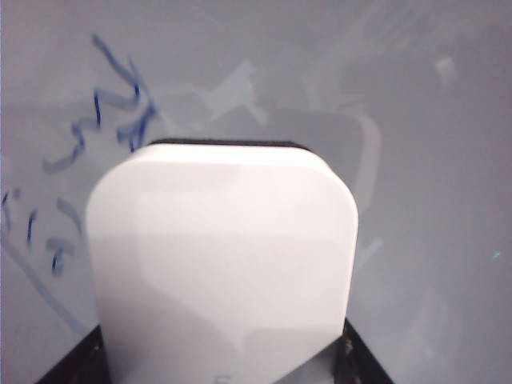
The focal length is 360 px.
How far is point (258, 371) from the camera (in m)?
0.093
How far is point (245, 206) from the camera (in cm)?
8.1
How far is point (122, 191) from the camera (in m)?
0.079
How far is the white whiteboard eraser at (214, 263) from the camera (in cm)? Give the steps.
Physical size: about 6.0 cm
Edges: (93, 263), (352, 263)
Apparent size = 352 - 93 = 259 px
Depth = focal length * physical size / apparent size = 360 * 6.0 / 259 = 8.3 cm
